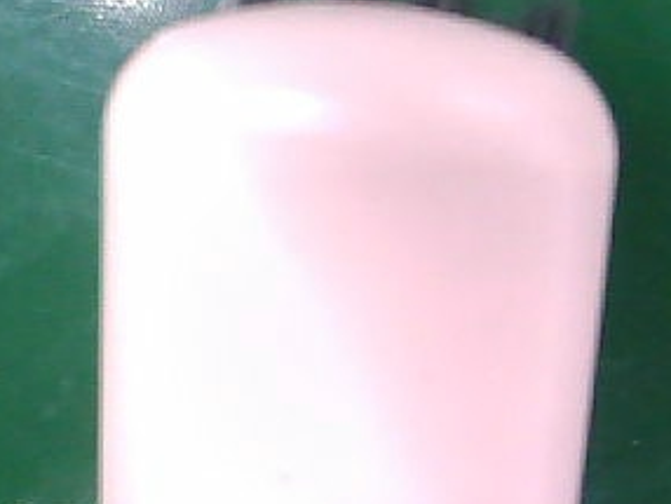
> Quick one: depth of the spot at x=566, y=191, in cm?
around 9.8 centimetres
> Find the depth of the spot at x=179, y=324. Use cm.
around 9.9 centimetres
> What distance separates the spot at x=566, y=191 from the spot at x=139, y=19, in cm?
around 11.9 centimetres
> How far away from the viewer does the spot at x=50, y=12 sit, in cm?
around 20.1 centimetres
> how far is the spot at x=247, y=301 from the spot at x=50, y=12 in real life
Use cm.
around 12.2 centimetres
